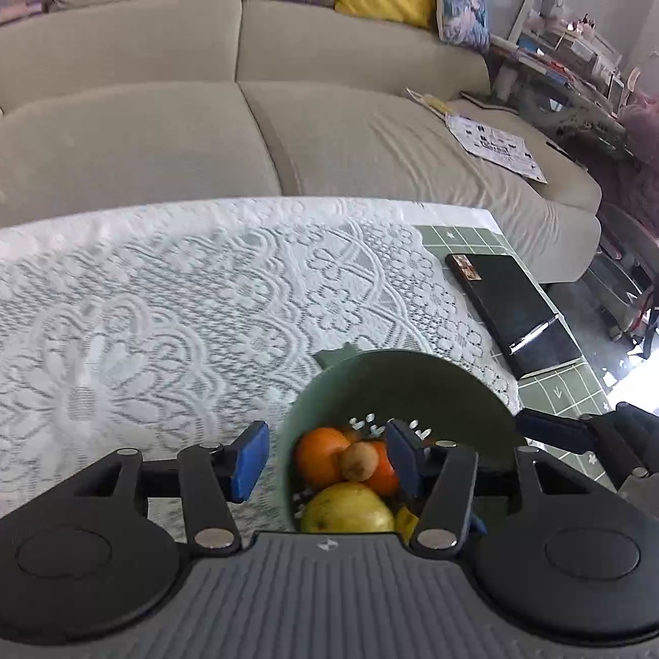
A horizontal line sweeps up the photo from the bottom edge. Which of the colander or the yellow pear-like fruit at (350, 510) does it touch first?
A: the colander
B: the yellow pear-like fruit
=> B
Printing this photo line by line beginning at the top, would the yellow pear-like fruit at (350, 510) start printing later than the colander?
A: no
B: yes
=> B
